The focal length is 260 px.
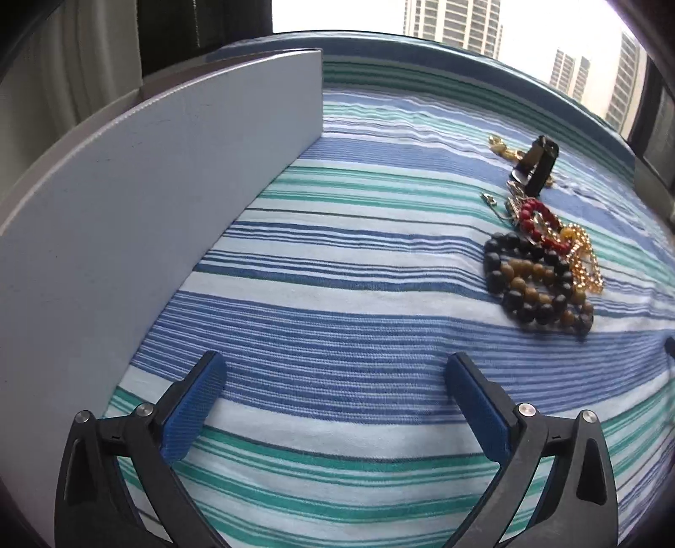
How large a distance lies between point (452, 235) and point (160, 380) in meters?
0.192

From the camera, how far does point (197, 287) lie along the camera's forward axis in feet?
0.441

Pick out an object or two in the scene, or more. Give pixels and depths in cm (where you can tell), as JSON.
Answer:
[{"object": "red bead bracelet", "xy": [542, 224]}, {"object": "gold chain", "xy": [584, 259]}, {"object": "white box wall", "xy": [148, 177], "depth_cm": 8.8}, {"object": "black band", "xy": [538, 165]}]

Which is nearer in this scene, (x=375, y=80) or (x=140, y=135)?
(x=140, y=135)

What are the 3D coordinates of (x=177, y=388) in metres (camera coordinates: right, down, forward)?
(-0.056, 0.038, 0.075)

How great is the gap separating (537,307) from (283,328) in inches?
5.59

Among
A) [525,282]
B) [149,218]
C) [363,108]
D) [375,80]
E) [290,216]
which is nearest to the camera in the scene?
[149,218]

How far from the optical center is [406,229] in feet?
0.531

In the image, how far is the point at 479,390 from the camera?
7.6cm

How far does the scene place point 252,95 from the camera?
0.421 ft

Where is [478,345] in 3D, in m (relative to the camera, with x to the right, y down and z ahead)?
(0.072, 0.032, 0.115)

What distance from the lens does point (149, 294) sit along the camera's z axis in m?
0.111

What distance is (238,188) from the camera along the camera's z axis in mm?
157

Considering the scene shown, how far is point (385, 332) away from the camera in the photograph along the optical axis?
0.120 meters

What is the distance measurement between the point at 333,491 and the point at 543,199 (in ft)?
1.009

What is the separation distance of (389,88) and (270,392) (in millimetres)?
535

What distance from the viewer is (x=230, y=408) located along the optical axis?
9.7 cm

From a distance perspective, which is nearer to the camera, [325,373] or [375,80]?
[325,373]
